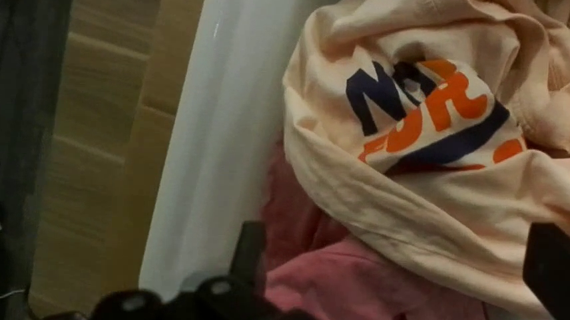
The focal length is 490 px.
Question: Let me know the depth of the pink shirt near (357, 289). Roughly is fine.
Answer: 28 cm

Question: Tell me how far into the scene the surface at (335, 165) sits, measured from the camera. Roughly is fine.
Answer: 27 cm

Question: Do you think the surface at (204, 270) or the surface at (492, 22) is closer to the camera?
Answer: the surface at (492, 22)

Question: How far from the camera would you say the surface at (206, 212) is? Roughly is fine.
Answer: 35 cm

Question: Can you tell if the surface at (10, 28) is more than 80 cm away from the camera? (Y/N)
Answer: Y

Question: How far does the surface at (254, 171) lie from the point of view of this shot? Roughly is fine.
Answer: 38 cm

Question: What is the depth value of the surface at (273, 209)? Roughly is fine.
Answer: 38 cm

